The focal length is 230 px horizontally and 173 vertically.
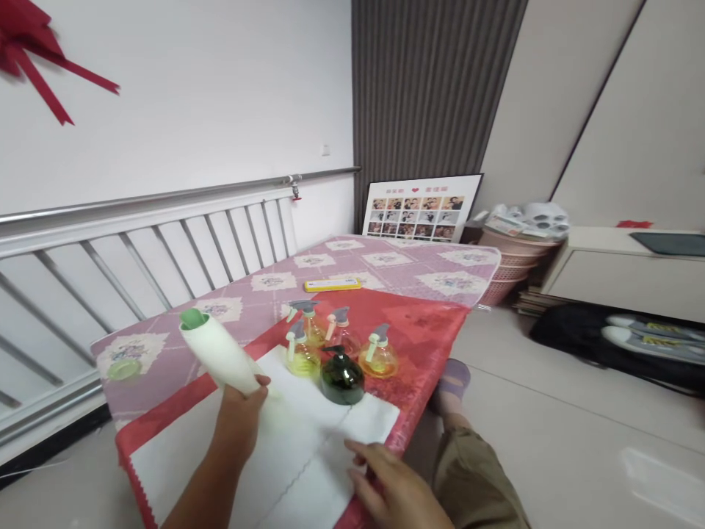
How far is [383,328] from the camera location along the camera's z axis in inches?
19.88

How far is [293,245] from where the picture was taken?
128.4 centimetres

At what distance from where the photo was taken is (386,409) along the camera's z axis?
1.508 feet

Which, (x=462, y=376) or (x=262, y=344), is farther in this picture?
(x=462, y=376)

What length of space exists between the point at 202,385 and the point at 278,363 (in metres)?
0.192

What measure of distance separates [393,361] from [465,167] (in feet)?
4.574

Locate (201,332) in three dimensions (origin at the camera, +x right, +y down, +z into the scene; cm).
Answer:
(-24.3, 15.0, 32.7)

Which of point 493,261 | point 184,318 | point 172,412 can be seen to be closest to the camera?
point 184,318

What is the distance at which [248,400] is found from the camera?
0.989 ft

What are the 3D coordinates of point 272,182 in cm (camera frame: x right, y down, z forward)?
(-36.3, -50.3, 101.4)

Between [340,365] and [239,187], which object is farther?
[239,187]

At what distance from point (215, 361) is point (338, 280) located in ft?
2.117

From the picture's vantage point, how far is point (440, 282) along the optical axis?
96.4 cm

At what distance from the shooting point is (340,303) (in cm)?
84.7

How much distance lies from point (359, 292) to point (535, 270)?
103.9cm

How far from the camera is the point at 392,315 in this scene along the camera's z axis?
29.68 inches

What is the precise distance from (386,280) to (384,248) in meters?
0.408

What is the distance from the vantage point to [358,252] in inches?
51.03

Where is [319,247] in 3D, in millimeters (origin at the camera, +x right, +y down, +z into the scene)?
(-197, -133, 1377)

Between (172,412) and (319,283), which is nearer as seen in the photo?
(172,412)

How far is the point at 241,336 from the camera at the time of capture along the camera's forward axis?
63.4 centimetres

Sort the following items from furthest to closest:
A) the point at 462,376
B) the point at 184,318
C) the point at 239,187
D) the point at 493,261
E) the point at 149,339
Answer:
the point at 493,261 → the point at 462,376 → the point at 239,187 → the point at 149,339 → the point at 184,318

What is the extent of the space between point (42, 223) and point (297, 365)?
0.779m
